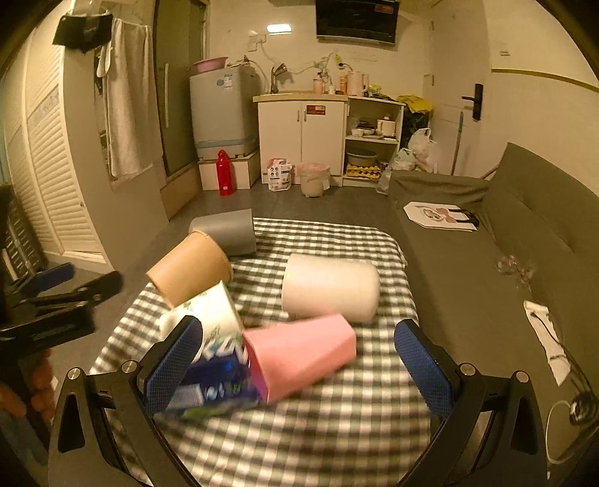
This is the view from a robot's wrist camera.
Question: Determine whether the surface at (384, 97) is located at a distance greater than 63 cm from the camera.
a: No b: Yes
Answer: b

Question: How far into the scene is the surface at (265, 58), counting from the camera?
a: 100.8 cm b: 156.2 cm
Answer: b

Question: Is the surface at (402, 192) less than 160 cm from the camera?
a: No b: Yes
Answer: b

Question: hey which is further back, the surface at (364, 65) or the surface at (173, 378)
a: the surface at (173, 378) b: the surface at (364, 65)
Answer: b

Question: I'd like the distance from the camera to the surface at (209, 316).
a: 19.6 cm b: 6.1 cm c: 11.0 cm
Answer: a

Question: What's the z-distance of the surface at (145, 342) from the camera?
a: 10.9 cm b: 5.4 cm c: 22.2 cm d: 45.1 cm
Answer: c

